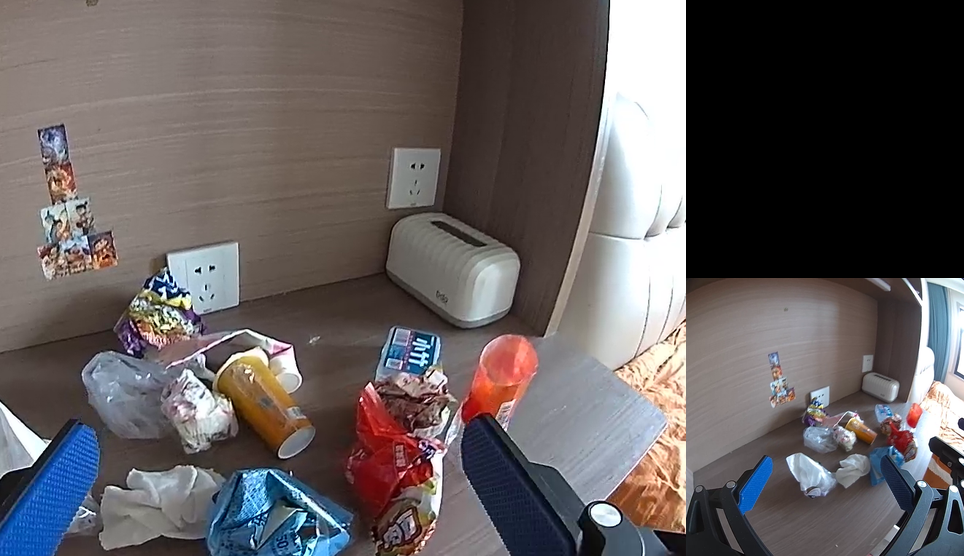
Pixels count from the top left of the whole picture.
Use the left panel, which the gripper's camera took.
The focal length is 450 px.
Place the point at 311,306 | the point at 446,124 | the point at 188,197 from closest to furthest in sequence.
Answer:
the point at 188,197, the point at 311,306, the point at 446,124

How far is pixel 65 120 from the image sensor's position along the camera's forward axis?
34.7 centimetres

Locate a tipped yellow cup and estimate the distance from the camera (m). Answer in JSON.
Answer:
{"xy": [263, 401], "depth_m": 0.340}

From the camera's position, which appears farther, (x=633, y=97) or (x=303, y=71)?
(x=633, y=97)

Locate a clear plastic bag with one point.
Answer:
[124, 391]

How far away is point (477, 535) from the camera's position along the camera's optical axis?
0.28m

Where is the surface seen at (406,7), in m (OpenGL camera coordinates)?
(0.090, 0.339, -0.488)

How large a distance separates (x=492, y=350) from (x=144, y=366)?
0.29 metres

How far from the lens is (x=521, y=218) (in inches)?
21.43

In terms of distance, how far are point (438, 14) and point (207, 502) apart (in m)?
0.60

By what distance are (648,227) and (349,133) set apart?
0.66 m

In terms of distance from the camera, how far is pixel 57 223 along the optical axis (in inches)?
15.10

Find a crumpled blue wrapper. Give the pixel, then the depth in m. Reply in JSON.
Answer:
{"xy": [273, 529], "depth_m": 0.215}

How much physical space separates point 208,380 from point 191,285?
15.7 centimetres

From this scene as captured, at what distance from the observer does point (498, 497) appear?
0.297 ft

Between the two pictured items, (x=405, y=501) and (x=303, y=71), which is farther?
(x=303, y=71)

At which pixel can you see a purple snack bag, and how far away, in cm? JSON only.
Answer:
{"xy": [156, 318], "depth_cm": 40.9}

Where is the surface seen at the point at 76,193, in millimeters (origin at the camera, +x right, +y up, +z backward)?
(-260, 89, -382)

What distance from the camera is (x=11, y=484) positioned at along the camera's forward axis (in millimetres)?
66

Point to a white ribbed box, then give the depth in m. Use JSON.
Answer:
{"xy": [452, 270], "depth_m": 0.522}

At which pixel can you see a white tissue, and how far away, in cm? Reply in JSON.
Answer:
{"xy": [161, 503], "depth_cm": 24.7}

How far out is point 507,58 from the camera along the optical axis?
49.9 cm

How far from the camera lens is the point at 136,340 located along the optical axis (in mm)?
388
